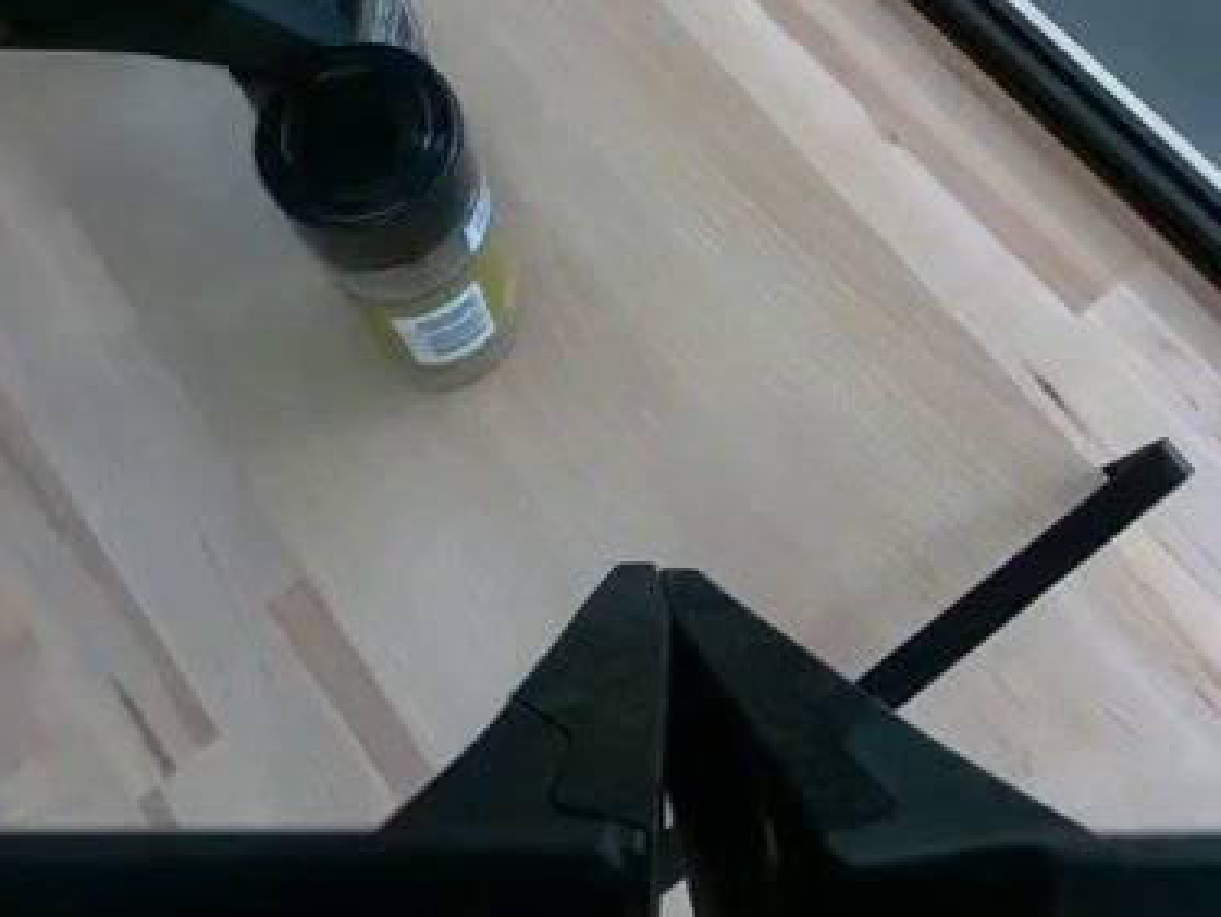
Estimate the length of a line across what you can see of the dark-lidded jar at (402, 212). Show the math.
Real size ≈ 4.0 cm
Edge pixels: (327, 267), (475, 160)
Size in pixels = √((475 - 327)² + (267 - 160)²) = 183 px
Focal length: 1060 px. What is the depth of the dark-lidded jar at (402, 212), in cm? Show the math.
Distance from the camera = focal length × real size / size in pixels = 1060 × 4.0 / 183 = 23.2 cm
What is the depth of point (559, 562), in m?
0.294
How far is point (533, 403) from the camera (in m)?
0.307
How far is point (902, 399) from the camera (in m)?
0.298
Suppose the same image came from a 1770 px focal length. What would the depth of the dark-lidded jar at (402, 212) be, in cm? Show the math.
Distance from the camera = focal length × real size / size in pixels = 1770 × 4.0 / 183 = 38.7 cm
